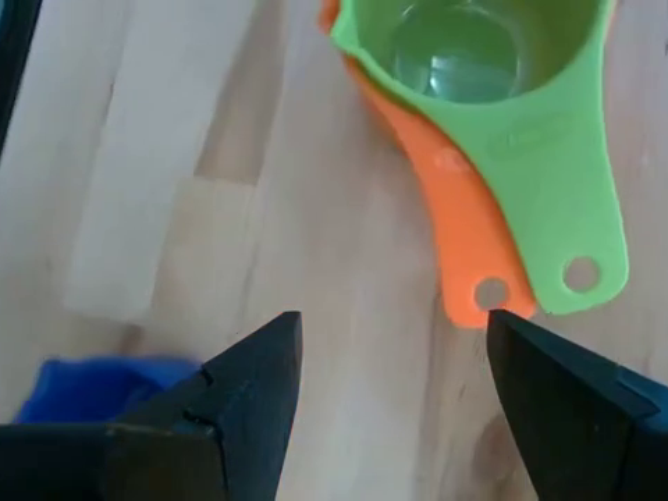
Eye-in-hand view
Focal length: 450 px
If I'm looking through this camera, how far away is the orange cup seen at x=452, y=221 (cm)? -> 13.4 centimetres
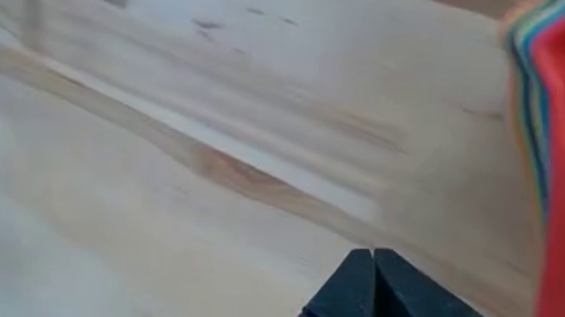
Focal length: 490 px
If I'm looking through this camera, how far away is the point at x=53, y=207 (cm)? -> 29.6 centimetres
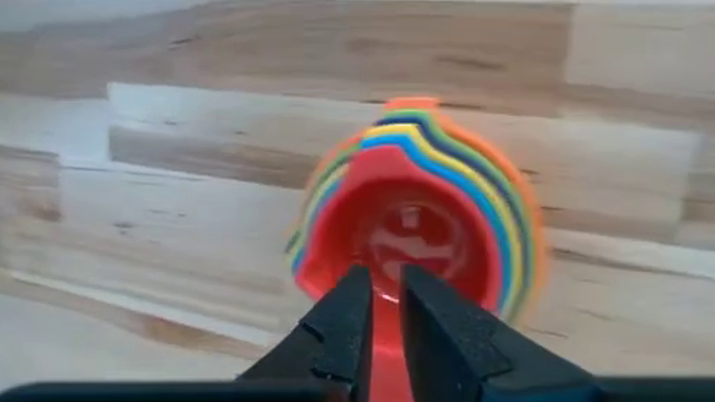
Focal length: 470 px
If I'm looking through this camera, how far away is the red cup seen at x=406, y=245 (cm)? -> 15.4 centimetres
